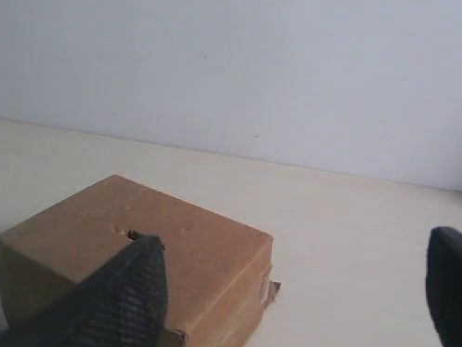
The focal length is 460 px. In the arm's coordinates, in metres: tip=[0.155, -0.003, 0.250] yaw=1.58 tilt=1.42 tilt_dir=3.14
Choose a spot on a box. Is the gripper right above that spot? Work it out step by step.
Box: at (189, 258)
Going straight down, the gripper lands: below the picture
Gap right in the picture: about -0.059 m
Gap up in the picture: about 0.197 m
Picture right, in the arm's axes = (cos(yaw), sin(yaw)) = (cos(1.58), sin(1.58)) = (-0.009, 1.000)
Picture up, in the arm's axes = (-sin(yaw), cos(yaw)) = (-1.000, -0.009)
Move = gap right * picture right + gap up * picture up = -0.059 * (-0.009, 1.000) + 0.197 * (-1.000, -0.009) = (-0.196, -0.061) m
Target = tip + move = (0.155, -0.003) + (-0.196, -0.061) = (-0.041, -0.064) m
Distance to move = sqrt((-0.196)^2 + (-0.061)^2) = 0.205 m
Lined up (within 0.02 m)? 0.205 >= 0.02, so no
